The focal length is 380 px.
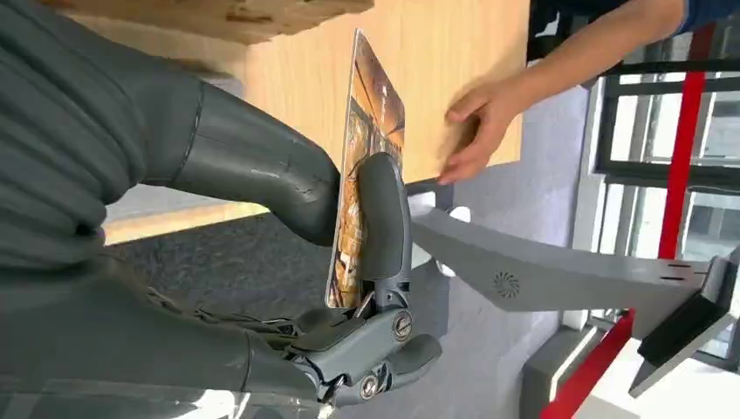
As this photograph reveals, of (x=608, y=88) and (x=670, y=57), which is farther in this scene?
(x=608, y=88)

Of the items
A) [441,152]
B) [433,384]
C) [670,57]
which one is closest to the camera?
[441,152]

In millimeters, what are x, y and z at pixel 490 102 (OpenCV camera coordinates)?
(150, -137, 469)

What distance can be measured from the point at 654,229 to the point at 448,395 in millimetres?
2571

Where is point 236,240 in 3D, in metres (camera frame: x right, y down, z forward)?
(-0.392, 0.083, 1.107)

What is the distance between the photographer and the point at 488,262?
50.56 inches

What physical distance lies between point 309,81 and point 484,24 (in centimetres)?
28.7

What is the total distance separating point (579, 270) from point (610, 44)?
29.36 inches

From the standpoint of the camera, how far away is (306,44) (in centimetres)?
32.8

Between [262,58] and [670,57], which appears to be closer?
[262,58]

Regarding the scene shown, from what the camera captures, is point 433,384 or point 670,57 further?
point 433,384

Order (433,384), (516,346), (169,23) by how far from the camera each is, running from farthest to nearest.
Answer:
(516,346)
(433,384)
(169,23)

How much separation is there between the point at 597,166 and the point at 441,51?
319.7 cm

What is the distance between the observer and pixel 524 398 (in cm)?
305.5

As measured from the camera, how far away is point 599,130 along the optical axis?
302.2 centimetres

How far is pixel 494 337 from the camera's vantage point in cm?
253.7

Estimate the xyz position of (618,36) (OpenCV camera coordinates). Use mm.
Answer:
(344, -245, 518)

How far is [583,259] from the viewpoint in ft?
3.781

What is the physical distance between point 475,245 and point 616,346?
0.492 meters

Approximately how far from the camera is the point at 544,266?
1146mm

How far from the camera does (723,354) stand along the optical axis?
2.873 meters

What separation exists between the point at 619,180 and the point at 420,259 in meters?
2.281

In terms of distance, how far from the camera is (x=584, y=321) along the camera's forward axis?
134.79 inches
